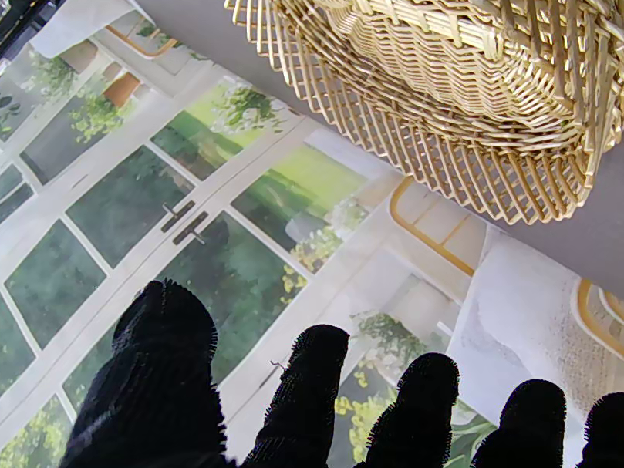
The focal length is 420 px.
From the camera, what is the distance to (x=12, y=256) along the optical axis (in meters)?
0.91

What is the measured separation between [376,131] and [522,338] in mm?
298

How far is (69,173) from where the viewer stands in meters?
0.96

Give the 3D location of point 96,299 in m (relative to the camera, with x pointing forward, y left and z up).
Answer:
(0.774, 0.372, -0.116)

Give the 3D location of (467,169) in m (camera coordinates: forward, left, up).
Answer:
(0.339, -0.129, 0.053)

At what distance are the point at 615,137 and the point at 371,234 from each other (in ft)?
1.41

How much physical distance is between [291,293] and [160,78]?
61.9 cm

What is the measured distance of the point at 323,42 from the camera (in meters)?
0.37

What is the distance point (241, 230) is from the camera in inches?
28.23

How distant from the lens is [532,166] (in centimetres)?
28.3

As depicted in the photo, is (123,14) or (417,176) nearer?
(417,176)

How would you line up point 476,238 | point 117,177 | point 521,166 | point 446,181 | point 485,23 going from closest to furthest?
point 485,23
point 521,166
point 446,181
point 476,238
point 117,177

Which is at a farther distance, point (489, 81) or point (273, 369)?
point (273, 369)

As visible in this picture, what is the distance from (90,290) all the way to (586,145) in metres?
0.81

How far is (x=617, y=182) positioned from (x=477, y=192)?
100 millimetres

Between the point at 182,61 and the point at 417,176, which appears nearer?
the point at 417,176

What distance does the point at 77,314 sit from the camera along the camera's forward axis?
2.547 ft

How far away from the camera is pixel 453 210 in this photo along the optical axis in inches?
23.10

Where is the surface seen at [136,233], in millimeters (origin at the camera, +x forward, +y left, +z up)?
(806, 313, -1)

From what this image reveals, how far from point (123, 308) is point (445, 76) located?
644mm

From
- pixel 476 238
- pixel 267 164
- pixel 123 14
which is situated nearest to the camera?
pixel 476 238

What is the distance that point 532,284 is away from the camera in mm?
484

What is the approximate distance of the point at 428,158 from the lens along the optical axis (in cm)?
36.5
